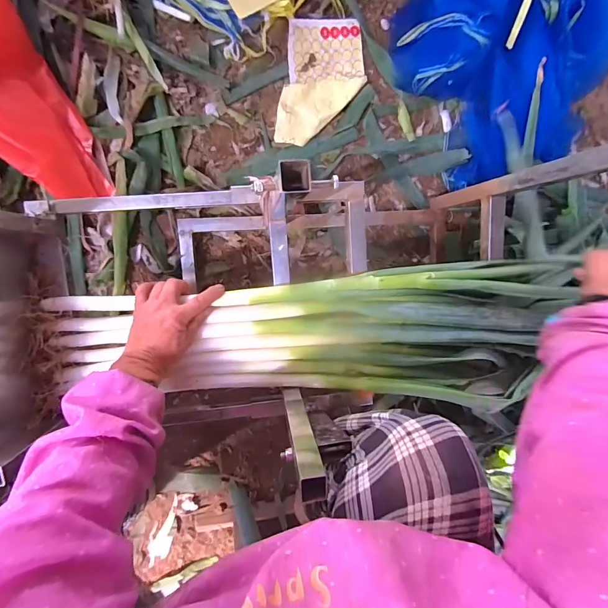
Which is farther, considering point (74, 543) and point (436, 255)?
point (436, 255)

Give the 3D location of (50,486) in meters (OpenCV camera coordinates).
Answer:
(-0.219, 0.158, 0.304)

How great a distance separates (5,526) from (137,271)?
1.650 feet

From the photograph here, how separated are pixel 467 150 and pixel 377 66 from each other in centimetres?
26.2

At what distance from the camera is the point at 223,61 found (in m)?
0.703

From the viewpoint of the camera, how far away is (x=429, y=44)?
2.329 feet

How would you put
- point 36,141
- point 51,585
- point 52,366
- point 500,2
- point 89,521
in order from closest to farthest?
point 51,585 < point 89,521 < point 52,366 < point 36,141 < point 500,2

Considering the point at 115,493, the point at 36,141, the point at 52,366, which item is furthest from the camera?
the point at 36,141

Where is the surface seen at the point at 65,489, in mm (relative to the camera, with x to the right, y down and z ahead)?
(-207, 161, 306)

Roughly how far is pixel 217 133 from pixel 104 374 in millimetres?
539

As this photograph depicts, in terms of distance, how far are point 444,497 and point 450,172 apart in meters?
0.676

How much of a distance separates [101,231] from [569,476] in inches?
29.38

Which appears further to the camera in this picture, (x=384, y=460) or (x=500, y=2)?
(x=500, y=2)

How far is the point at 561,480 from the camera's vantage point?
0.818ft

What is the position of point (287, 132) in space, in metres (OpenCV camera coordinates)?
(-0.033, -0.346, 0.711)

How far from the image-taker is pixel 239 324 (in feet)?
1.695

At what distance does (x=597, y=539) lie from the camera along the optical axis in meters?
0.210

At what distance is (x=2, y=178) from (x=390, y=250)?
718mm

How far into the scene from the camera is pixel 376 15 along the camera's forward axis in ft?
2.456

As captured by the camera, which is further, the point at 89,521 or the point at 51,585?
the point at 89,521

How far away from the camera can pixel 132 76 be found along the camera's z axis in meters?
0.684

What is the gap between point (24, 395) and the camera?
18.63 inches

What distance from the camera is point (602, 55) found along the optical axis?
750 millimetres
